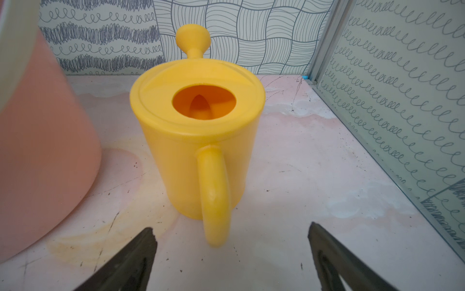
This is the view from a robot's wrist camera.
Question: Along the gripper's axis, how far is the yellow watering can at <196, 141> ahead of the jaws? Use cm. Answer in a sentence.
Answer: Along the gripper's pointing direction, the yellow watering can at <196, 141> lies ahead of the fingertips by 1.8 cm.

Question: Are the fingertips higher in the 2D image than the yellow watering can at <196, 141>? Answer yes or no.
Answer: No.

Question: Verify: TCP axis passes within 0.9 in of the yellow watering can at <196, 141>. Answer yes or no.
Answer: No.

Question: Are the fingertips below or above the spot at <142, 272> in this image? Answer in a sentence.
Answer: The fingertips appear above the spot at <142, 272> in the image.

